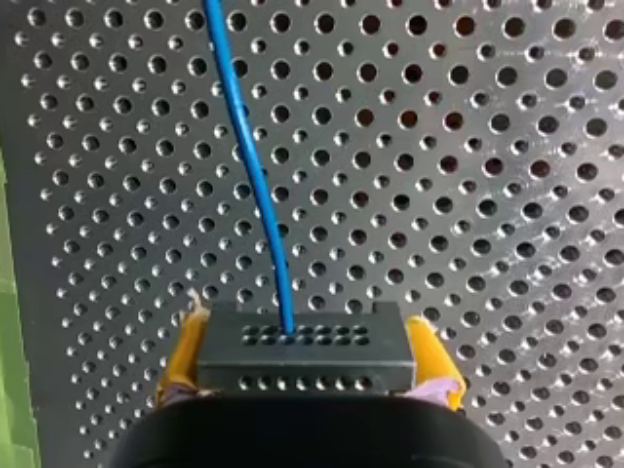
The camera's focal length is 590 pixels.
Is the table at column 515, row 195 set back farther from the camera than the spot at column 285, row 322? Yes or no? yes
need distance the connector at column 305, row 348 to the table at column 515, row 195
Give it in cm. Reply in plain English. About 20 cm apart.
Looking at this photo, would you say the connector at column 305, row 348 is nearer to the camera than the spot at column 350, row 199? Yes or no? yes
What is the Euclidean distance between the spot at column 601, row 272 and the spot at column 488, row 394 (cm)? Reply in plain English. Approximately 9 cm.
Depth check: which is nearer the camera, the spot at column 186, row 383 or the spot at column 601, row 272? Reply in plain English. Should be the spot at column 186, row 383.
